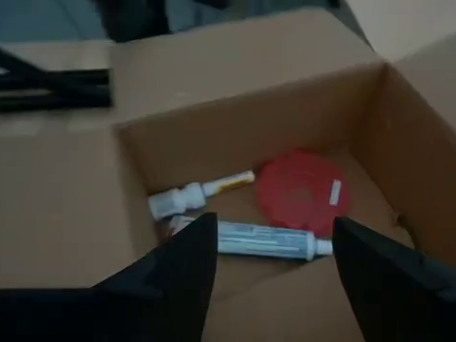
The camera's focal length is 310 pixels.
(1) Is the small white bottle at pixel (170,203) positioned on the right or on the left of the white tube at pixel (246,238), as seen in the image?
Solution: left
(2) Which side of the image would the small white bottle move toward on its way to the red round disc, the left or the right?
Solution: right
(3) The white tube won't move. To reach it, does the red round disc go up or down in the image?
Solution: down
